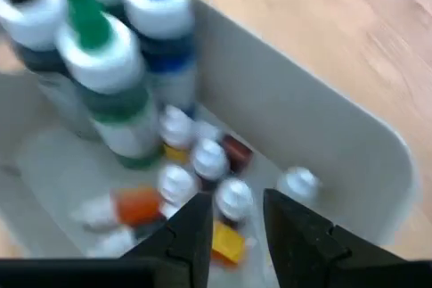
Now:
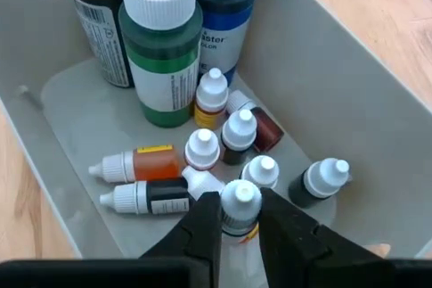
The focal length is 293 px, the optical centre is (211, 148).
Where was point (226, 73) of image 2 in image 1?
[188, 109]
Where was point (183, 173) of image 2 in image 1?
[161, 210]
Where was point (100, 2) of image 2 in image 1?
[52, 69]
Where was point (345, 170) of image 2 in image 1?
[309, 180]
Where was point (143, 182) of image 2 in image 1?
[126, 224]
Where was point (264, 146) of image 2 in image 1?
[237, 168]
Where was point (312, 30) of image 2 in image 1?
[252, 59]
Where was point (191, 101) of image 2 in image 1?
[157, 141]
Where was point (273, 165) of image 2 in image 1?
[244, 189]
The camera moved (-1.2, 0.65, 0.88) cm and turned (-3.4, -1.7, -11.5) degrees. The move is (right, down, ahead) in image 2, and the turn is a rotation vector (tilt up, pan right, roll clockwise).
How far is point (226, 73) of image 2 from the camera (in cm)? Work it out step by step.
Same point in image 1: (188, 109)
Lens distortion: small
Without the rotation = (188, 109) rotated by (3.4, 1.7, 11.5) degrees = (207, 88)
Parallax in x = 207 - 226 = -19 px
Pixels from centre = 207 - 211 = -4 px
Depth = (focal length * move right - pixels from centre * move ahead) / parallax = (293 * (-1.2) - (-4) * 0.88) / (-19) = (-351.6 - (-3.52)) / (-19) = -348.08 / (-19) = 18.3 cm
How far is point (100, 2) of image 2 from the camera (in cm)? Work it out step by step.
Same point in image 1: (52, 69)
Lens distortion: small
Without the rotation = (52, 69) rotated by (3.4, 1.7, 11.5) degrees = (80, 22)
Parallax in x = 80 - 100 = -20 px
Pixels from centre = 80 - 211 = -131 px
Depth = (focal length * move right - pixels from centre * move ahead) / parallax = (293 * (-1.2) - (-131) * 0.88) / (-20) = (-351.6 - (-115.28)) / (-20) = -236.32 / (-20) = 11.8 cm
